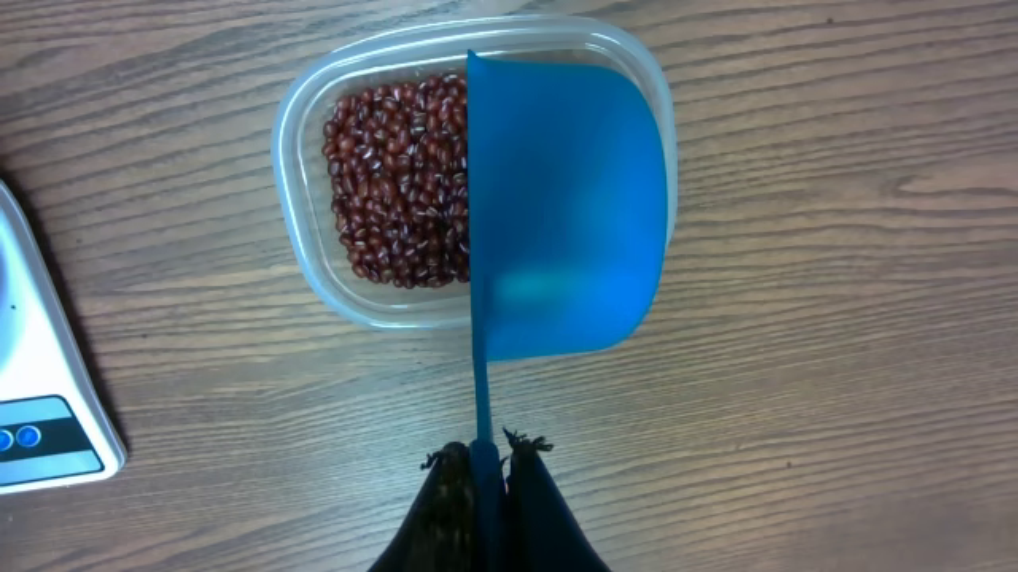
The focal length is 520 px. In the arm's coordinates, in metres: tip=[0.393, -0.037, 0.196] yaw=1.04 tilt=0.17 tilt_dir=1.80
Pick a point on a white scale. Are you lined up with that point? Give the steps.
White scale: at (61, 447)
Where the gripper would land: (466, 257)
Error right in the picture ≈ -0.226 m
Error up in the picture ≈ -0.112 m
Picture right, in the arm's axes = (cos(yaw), sin(yaw)) = (cos(1.04), sin(1.04)) = (0.506, 0.862)
Picture up, in the arm's axes = (-sin(yaw), cos(yaw)) = (-0.862, 0.506)
Move = error right × picture right + error up × picture up = -0.226 × (0.506, 0.862) + (-0.112) × (-0.862, 0.506) = (-0.018, -0.251) m
Target = tip + move = (0.393, -0.037) + (-0.018, -0.251) = (0.375, -0.288) m
Length of the move = √((-0.018)² + (-0.251)²) = 0.252 m
Lined up (within 0.02 m)? 0.252 ≥ 0.02, so no
